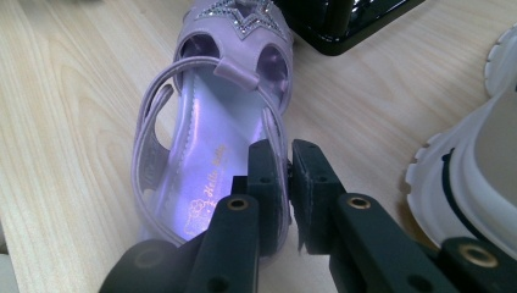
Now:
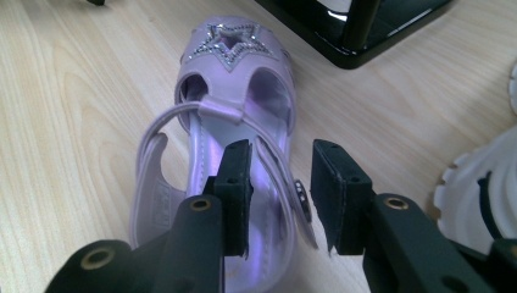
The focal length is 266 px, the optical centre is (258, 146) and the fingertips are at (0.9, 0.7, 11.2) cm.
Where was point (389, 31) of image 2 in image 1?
[371, 16]
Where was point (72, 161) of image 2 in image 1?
[71, 149]
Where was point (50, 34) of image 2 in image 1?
[46, 29]
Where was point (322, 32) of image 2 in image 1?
[306, 20]
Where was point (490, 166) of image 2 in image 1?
[454, 144]
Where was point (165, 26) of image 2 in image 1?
[155, 17]
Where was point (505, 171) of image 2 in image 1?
[464, 147]
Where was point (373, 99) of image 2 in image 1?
[355, 84]
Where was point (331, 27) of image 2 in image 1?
[314, 15]
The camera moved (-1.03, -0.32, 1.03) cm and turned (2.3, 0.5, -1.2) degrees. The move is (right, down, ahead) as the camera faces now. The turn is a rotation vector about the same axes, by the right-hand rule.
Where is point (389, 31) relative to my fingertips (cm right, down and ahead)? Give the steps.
Same point in image 1: (371, 16)
Lens distortion: small
Without the rotation = (371, 16) rotated by (-2.3, -0.5, 1.2) degrees = (369, 32)
Parallax in x = 369 - 389 = -20 px
Pixels from centre = 369 - 258 = 111 px
Depth = (focal length * move right - pixels from centre * move ahead) / parallax = (266 * (-1.03) - 111 * 1.03) / (-20) = (-273.98 - 114.33) / (-20) = -388.31 / (-20) = 19.4 cm
Right of the camera: about 9.7 cm
Down from the camera: about -8.5 cm
From the fingertips = (right, down, depth) - fingertips = (9.7, -8.5, 19.4) - (0.9, 0.7, 11.2) = (8.8, -9.2, 8.2) cm
Between the fingers? no
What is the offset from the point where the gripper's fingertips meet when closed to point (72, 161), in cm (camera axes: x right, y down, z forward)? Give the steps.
Same point in image 1: (71, 149)
Lens distortion: small
Without the rotation = (71, 149) rotated by (-2.3, -0.5, 1.2) degrees = (67, 156)
Parallax in x = 67 - 72 = -5 px, too small to triangulate
Depth by eye: about 16.5 cm
Right of the camera = (x - centre x) * depth / focal length = (72 - 258) * 16.5 / 266 = -11.5 cm
Down from the camera = (y - centre y) * depth / focal length = (161 - 146) * 16.5 / 266 = 0.9 cm
From the fingertips = (right, down, depth) - fingertips = (-11.5, 0.9, 16.5) - (0.9, 0.7, 11.2) = (-12.4, 0.2, 5.3) cm
Between the fingers? no
